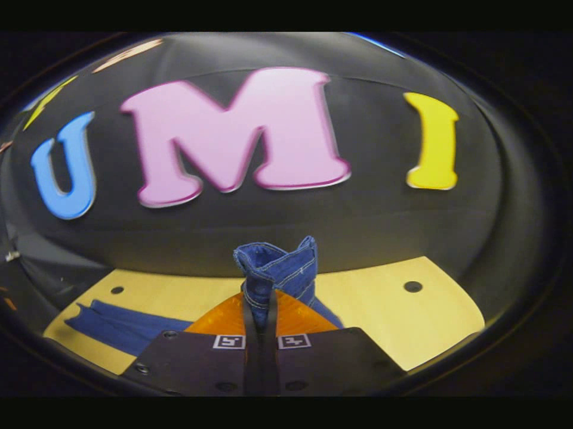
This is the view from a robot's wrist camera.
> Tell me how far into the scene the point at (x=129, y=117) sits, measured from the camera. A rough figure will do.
23 centimetres.
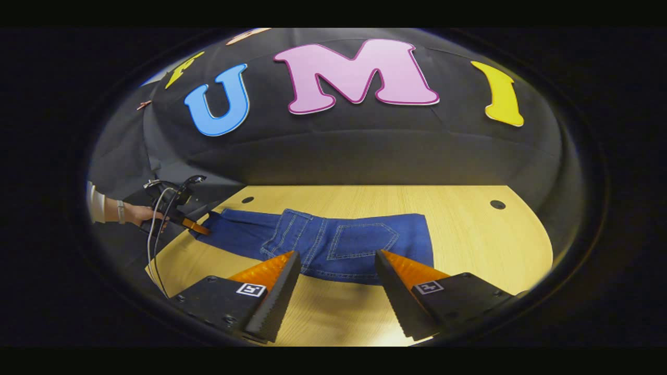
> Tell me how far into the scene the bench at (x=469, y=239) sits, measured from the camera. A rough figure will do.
26 centimetres.
